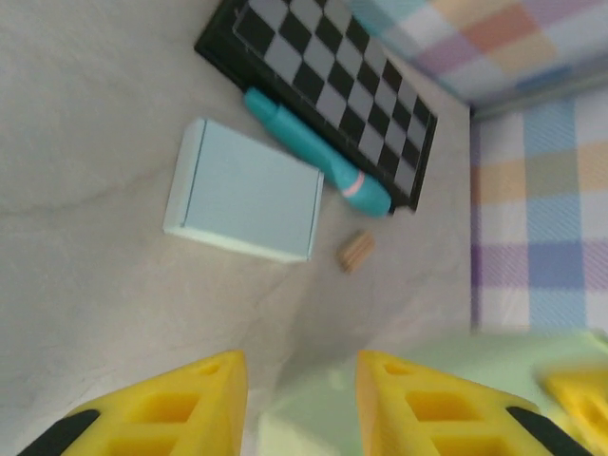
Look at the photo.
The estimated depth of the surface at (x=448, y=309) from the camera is 65.9 cm.
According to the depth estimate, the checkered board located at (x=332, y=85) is 45.1 cm from the camera.
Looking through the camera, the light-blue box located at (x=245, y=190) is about 36.0 cm away.
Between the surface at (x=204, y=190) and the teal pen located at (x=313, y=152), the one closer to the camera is the surface at (x=204, y=190).
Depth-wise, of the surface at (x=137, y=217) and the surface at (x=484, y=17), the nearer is the surface at (x=137, y=217).
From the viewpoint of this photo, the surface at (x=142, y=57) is 34.8 cm away.
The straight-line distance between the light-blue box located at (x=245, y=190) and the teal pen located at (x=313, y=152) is 11.7 cm.
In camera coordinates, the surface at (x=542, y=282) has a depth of 69.1 cm.
